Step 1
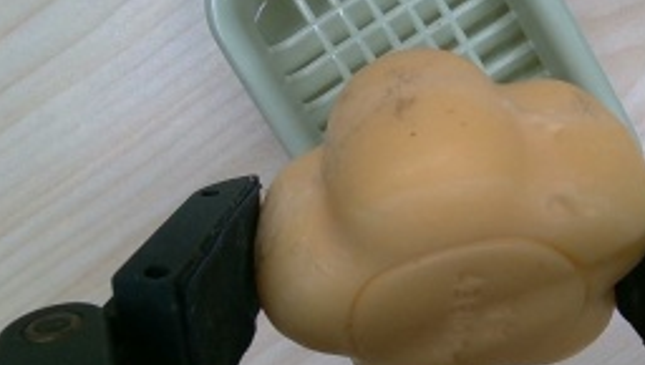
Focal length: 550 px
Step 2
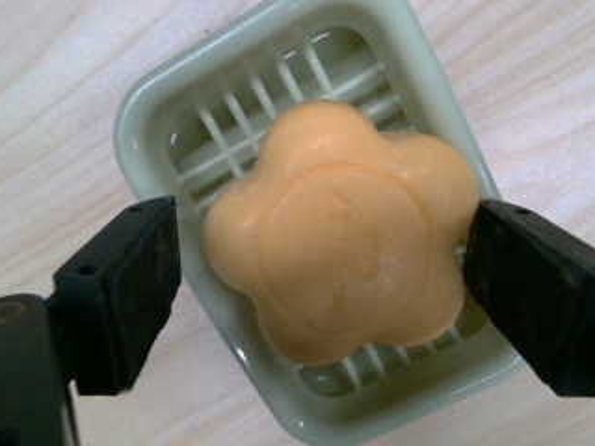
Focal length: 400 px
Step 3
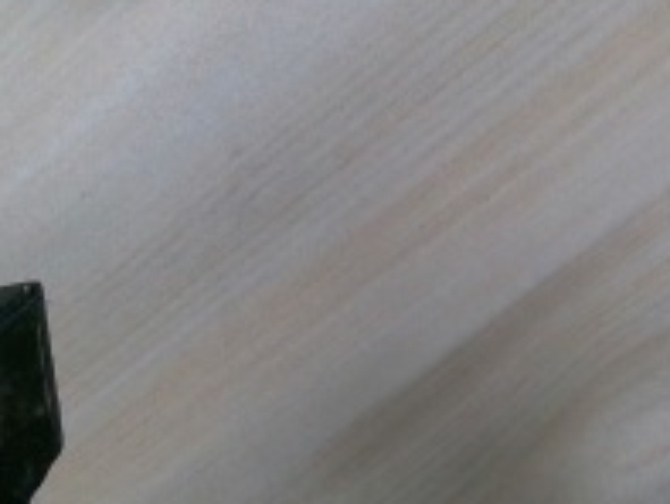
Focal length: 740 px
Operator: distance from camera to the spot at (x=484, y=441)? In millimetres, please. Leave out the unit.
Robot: 137
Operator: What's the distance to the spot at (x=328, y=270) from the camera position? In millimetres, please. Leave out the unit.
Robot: 142
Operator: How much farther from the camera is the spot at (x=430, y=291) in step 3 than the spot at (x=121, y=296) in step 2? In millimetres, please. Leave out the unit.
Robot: 71
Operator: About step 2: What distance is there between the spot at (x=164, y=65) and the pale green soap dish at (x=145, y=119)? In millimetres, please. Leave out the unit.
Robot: 15
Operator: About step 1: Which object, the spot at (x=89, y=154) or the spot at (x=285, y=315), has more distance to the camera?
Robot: spot at (x=89, y=154)
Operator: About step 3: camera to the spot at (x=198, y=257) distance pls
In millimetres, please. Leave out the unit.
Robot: 146
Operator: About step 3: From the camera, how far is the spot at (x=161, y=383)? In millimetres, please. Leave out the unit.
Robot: 146
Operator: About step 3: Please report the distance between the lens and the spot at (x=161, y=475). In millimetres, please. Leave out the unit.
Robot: 145
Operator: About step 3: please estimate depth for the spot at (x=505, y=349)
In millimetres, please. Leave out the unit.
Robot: 137
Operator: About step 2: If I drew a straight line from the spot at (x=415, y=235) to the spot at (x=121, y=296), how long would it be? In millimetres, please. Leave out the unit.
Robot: 57
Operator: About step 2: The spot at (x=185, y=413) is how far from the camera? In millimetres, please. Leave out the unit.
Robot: 158
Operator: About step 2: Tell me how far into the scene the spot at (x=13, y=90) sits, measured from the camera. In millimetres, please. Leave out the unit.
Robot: 136
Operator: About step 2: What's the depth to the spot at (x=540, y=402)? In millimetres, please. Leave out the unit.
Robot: 153
